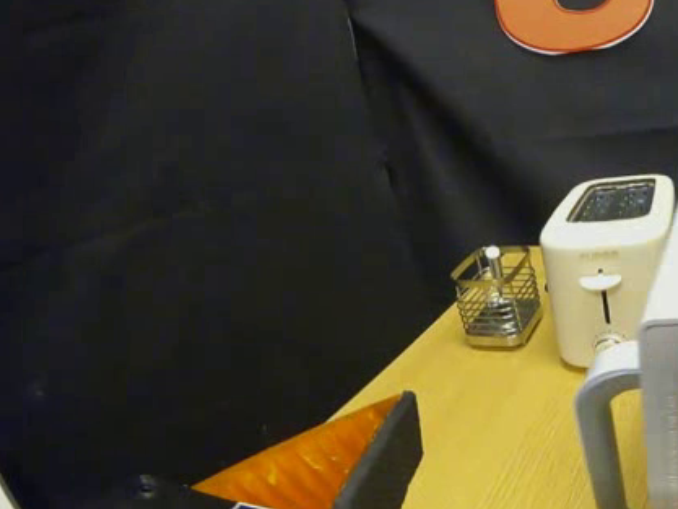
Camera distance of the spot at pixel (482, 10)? ~72.3cm
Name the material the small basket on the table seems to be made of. Metal wire
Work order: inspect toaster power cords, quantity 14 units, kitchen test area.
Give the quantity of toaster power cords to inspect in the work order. The work order lists 14 units to inspect.
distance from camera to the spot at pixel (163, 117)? ~72.9cm
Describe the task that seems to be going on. The gripper is over a table with kitchen items, but no specific task is clear yet.
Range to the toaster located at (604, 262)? ~37.9cm
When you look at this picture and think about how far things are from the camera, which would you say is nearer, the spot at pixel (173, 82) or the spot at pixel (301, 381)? the spot at pixel (173, 82)
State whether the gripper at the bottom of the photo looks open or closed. Unclear from this view
